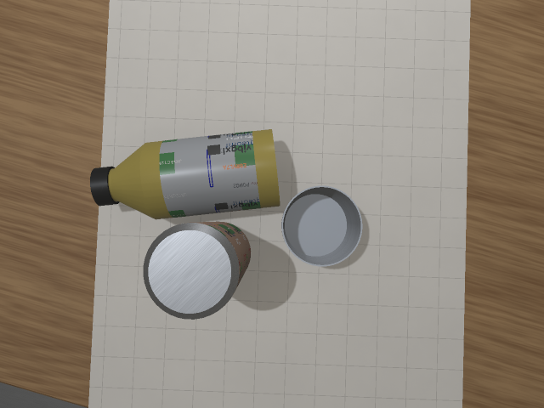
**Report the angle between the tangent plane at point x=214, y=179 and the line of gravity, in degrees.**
approximately 76°

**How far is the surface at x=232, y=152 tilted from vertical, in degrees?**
approximately 68°

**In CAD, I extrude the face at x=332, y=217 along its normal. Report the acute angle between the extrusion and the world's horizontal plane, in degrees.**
approximately 90°

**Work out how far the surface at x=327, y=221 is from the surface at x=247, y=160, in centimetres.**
approximately 9.7 centimeters

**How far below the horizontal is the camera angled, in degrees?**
approximately 88°

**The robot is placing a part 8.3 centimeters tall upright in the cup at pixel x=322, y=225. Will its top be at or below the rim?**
no

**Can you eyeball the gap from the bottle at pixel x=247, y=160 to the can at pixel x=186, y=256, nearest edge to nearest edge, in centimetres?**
approximately 0.6 centimeters

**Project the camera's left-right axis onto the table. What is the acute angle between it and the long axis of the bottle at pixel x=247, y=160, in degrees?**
approximately 6°

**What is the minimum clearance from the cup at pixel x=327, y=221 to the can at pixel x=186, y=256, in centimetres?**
approximately 2.8 centimeters

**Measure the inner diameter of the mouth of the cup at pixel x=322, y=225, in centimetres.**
approximately 5.8 centimeters

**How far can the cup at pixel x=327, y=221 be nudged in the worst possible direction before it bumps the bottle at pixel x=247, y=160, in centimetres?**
approximately 0.5 centimeters

